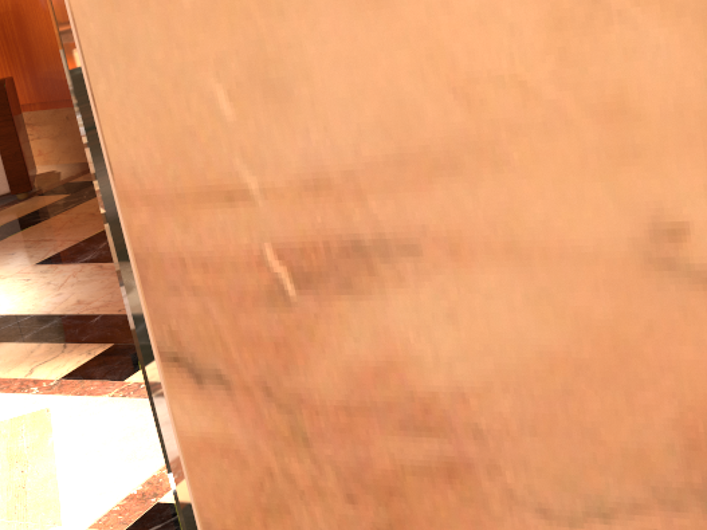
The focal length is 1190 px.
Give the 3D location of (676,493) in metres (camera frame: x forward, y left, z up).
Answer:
(0.25, -0.07, -0.05)

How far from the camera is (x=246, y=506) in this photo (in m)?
0.32

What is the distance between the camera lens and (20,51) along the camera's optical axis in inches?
263

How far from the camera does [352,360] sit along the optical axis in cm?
28

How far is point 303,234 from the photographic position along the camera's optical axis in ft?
0.91

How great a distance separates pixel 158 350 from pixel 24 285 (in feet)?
14.3

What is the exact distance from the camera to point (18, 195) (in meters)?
6.08

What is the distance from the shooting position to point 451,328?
10.5 inches

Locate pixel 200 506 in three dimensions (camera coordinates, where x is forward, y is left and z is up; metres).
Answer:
(0.33, 0.04, -0.06)

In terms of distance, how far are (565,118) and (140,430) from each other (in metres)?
2.86

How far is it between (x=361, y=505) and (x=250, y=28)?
12 cm

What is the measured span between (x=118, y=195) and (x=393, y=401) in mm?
86

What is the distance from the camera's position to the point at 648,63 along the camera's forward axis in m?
0.22

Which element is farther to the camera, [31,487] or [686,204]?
[31,487]

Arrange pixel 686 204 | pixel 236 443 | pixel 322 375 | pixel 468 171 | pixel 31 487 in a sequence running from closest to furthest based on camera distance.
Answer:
pixel 686 204
pixel 468 171
pixel 322 375
pixel 236 443
pixel 31 487

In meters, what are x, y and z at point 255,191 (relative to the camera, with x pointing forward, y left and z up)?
(0.28, 0.02, 0.02)

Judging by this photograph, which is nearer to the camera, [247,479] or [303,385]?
[303,385]

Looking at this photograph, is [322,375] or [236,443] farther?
[236,443]

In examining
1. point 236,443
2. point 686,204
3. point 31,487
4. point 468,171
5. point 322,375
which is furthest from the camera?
point 31,487

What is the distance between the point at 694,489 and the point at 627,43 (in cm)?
10

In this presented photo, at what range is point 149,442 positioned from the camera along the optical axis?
293 cm

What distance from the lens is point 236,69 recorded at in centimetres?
27

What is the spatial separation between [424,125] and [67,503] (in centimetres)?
260
